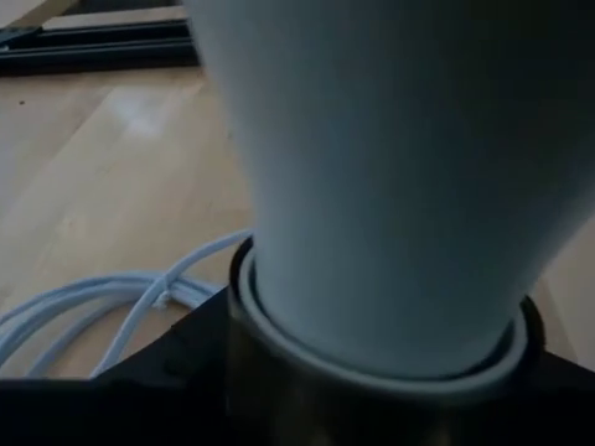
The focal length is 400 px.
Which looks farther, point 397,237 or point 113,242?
point 113,242

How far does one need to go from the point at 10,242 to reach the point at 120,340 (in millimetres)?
119

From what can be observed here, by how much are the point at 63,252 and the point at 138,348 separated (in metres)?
0.089

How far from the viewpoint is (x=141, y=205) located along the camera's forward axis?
235mm

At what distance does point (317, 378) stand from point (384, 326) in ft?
0.042

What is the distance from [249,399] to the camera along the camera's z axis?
0.066 m

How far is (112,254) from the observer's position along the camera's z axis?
209mm

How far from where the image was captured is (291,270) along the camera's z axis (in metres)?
0.062

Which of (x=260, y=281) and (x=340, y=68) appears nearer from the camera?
(x=340, y=68)

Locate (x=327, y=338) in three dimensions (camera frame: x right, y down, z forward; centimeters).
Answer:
(0.5, 1.8, 6.4)

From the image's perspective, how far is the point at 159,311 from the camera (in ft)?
0.583

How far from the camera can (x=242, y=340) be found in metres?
0.066

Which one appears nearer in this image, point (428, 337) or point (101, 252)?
point (428, 337)

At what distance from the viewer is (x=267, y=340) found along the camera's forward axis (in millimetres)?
64

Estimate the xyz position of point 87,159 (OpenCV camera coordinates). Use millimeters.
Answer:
(-147, -45, 274)

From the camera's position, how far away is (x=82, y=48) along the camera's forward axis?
0.379 m

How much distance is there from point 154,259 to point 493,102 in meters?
0.191
